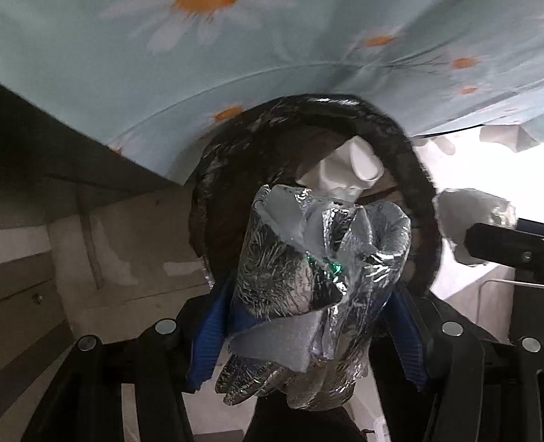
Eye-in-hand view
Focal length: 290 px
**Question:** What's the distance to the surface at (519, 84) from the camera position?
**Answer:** ~174 mm

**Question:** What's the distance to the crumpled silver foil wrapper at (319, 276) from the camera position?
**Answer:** ~82 mm

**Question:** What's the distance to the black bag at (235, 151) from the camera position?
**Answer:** ~233 mm

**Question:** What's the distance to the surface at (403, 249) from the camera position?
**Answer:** ~91 mm

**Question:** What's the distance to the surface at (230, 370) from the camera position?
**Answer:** ~94 mm

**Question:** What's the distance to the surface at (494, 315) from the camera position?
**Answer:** ~958 mm

